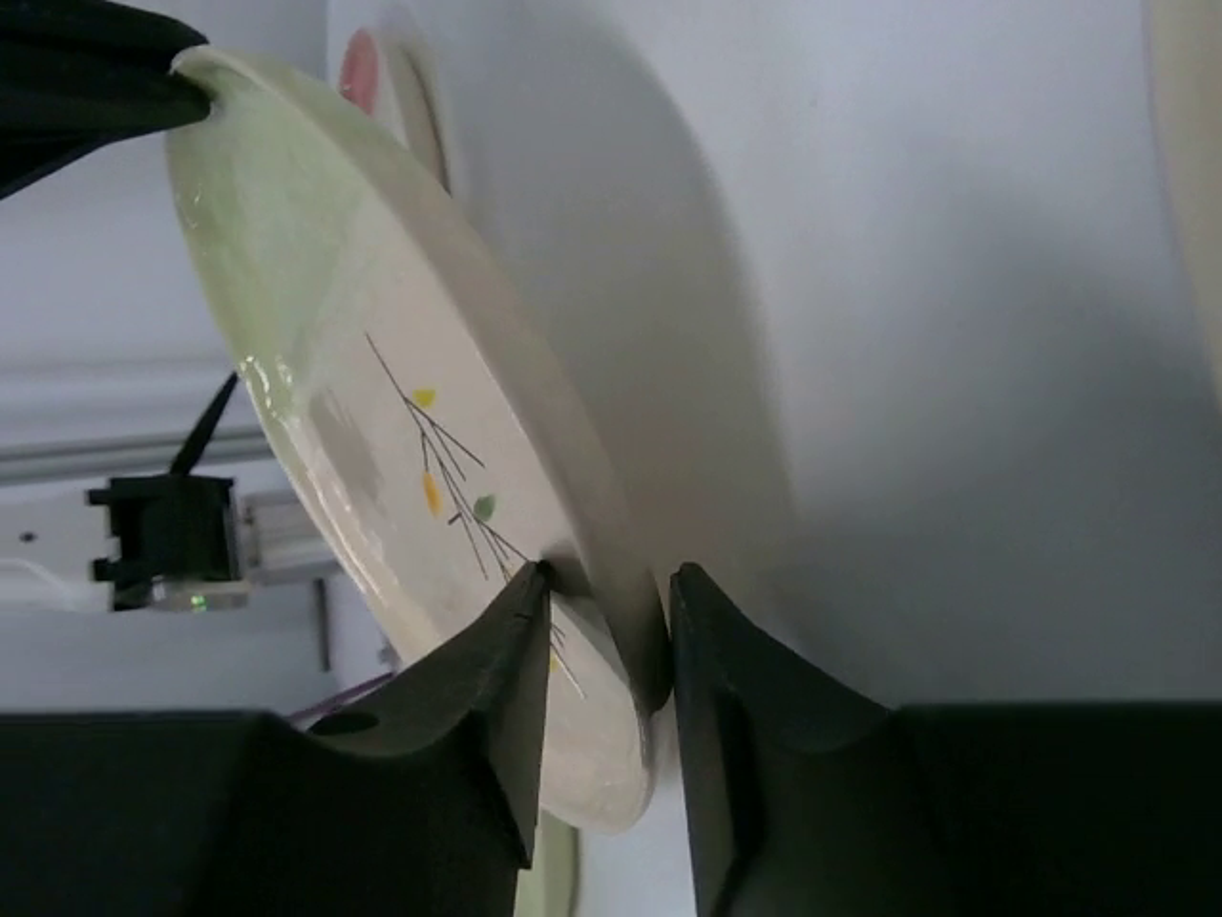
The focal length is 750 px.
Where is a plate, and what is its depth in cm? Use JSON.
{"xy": [430, 434], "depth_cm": 18.5}
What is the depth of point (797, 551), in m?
0.132
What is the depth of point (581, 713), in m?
0.172
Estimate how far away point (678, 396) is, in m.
0.161
